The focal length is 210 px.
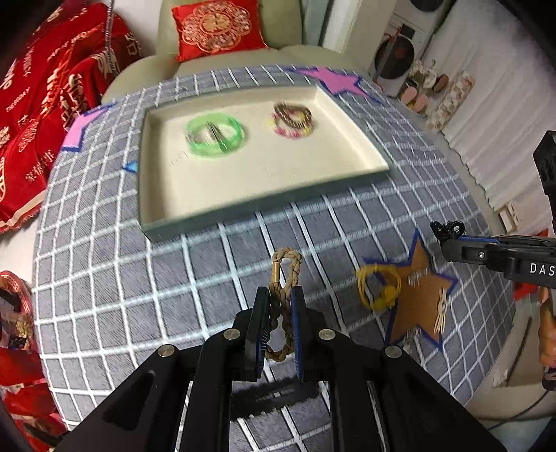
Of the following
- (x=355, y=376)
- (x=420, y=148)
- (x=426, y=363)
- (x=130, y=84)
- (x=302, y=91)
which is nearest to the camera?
(x=355, y=376)

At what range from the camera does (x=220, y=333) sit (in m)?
0.075

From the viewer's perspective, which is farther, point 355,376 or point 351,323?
point 351,323

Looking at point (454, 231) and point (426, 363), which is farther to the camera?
point (426, 363)

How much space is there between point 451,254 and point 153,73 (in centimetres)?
86.8

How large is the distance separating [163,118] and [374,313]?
1.232 feet

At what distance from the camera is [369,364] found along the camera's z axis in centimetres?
6.0

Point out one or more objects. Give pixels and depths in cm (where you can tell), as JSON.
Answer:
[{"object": "brown hair tie", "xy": [294, 120]}, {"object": "grey checked tablecloth", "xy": [195, 264], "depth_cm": 18.4}, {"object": "braided rope bracelet", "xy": [285, 274]}, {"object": "black hair clip", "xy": [274, 396], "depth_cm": 14.5}, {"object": "beige clip", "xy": [441, 313], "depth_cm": 19.6}]

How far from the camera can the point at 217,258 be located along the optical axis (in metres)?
0.190

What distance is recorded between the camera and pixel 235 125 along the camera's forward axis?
25.7 cm

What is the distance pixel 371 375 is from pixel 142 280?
0.196 meters

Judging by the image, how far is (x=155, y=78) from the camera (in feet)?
1.514

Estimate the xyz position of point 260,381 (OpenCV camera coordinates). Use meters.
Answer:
(-0.017, 0.121, 0.151)

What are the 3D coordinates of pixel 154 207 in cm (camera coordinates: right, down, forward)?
(-13.2, -3.2, 19.6)

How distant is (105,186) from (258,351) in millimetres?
276

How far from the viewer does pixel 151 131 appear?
0.239 m

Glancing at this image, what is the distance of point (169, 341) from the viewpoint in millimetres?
152

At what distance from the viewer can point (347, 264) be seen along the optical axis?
0.207 m
